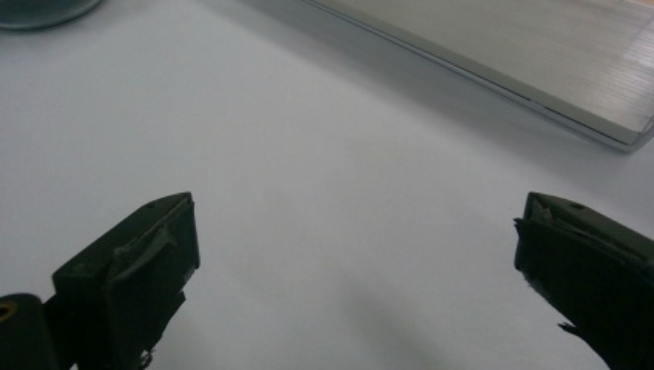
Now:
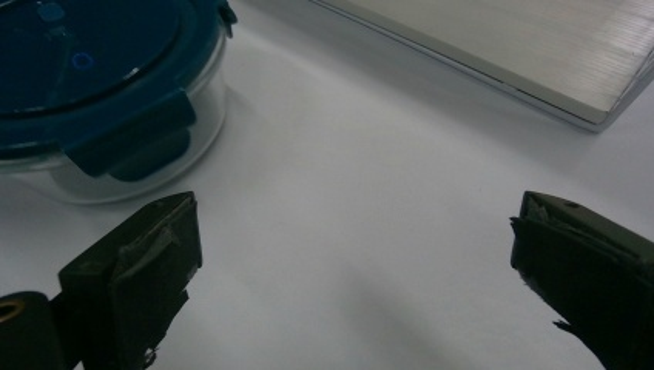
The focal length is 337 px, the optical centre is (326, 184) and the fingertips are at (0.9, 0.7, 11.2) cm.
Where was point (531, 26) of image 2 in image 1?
[557, 44]
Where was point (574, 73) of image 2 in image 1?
[604, 92]
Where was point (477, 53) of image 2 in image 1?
[502, 69]
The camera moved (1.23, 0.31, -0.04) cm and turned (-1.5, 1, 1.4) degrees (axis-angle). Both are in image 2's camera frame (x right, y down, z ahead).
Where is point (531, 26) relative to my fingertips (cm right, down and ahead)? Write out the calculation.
In image 1: (557, 44)
Lens distortion: small, but the shift is too small to rely on once the turn is undone
Estimated depth ≈ 24.3 cm
Right of the camera ≈ 15.0 cm
Down from the camera ≈ -11.5 cm
From the fingertips = (right, down, depth) − fingertips = (15.0, -11.5, 24.3) − (0.9, 0.7, 11.2) = (14.1, -12.2, 13.1) cm
If I closed now, would that point be between the fingertips? no
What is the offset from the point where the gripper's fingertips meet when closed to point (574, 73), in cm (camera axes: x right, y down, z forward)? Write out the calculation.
In image 1: (604, 92)
Lens distortion: small
Without the rotation = (604, 92) rotated by (1.5, -1, -1.4) degrees = (594, 77)
Parallax in x = 594 − 574 = 20 px
Pixels from centre = 594 − 326 = 268 px
Depth = (focal length × move right − pixels from centre × move ahead) ÷ parallax = (337 × 1.23 − 268 × (-0.04)) ÷ 20 = (414.51 − (-10.72)) ÷ 20 = 425.23 ÷ 20 = 21.3 cm
Right of the camera ≈ 15.9 cm
Down from the camera ≈ -7.1 cm
From the fingertips = (right, down, depth) − fingertips = (15.9, -7.1, 21.3) − (0.9, 0.7, 11.2) = (15.0, -7.8, 10.1) cm
If I closed now, would that point be between the fingertips? no
